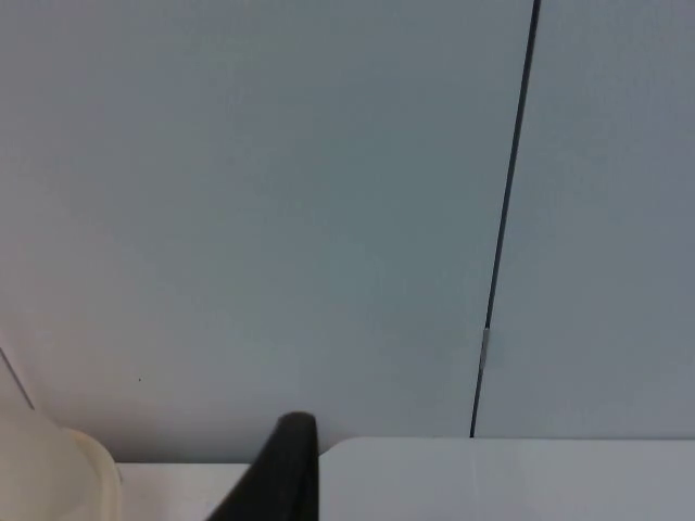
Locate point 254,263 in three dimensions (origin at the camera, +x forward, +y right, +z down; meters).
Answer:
(0.470, -0.065, -0.012)

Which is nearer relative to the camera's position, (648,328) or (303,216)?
(303,216)

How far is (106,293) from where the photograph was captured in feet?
1.638

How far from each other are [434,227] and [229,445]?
31.5 centimetres

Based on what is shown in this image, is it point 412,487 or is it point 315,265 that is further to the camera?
point 412,487

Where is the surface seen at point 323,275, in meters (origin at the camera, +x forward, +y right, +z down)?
(0.474, -0.017, -0.003)

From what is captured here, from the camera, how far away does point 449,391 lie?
0.554 m

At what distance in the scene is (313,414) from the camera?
0.586m

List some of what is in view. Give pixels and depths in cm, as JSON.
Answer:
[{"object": "box", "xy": [54, 477], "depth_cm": 38.8}]

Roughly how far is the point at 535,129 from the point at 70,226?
1.023 ft

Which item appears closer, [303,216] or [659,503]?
[303,216]

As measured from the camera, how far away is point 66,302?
50.8 centimetres

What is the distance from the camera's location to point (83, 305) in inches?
20.06

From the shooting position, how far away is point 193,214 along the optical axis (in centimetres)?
44.4

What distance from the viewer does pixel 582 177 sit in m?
0.408

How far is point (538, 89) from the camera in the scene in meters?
0.370

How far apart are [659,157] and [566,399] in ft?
0.775

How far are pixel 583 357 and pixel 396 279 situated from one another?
0.551 feet
